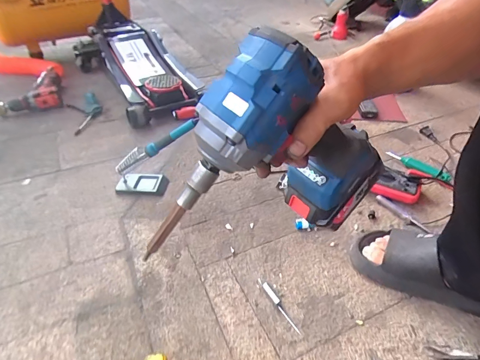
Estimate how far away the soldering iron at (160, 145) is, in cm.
68.1
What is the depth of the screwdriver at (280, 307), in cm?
52.1
